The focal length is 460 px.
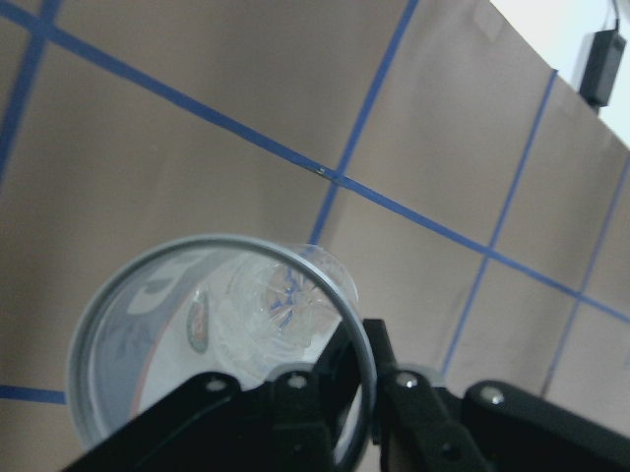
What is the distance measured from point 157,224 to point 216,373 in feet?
0.802

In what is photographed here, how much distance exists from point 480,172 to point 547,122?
118mm

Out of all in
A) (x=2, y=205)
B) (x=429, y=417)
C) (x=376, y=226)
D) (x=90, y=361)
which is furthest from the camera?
(x=376, y=226)

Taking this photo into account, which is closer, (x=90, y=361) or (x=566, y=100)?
(x=90, y=361)

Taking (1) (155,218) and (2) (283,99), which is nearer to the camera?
(1) (155,218)

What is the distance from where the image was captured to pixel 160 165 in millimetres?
327

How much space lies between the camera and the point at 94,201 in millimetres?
307

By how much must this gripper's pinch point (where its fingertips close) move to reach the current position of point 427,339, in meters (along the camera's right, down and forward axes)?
(0.118, 0.092, 0.412)

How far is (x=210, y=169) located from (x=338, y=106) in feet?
0.427

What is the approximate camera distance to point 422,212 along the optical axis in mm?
526

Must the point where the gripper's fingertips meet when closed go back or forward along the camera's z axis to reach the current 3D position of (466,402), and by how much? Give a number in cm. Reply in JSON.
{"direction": "back", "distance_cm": 5.6}

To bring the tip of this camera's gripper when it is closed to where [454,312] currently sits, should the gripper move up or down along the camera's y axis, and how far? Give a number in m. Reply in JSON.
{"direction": "down", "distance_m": 0.061}

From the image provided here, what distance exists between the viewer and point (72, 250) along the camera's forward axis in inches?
12.17

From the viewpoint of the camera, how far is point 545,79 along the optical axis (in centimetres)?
56.7

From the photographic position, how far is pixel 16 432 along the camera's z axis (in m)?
0.325

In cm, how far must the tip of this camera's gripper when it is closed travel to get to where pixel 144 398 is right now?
10.0

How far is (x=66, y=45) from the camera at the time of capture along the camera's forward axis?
0.270m

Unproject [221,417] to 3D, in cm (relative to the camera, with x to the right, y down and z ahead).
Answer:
(-2.2, 4.0, 10.1)

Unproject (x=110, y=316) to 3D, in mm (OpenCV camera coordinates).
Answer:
(-79, 30, 171)

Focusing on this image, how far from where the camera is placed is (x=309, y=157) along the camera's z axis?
404 mm

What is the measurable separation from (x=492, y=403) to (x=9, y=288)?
0.999 ft

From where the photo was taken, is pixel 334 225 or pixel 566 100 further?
pixel 566 100

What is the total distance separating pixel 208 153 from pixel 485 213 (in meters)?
0.380

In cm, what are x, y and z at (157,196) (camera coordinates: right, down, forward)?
(-11.9, -2.8, 33.3)

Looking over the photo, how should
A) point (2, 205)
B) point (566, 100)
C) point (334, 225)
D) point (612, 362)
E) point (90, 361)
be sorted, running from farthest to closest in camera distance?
1. point (612, 362)
2. point (566, 100)
3. point (334, 225)
4. point (2, 205)
5. point (90, 361)

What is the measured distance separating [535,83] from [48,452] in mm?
622

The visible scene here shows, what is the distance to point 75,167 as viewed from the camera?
0.965 feet
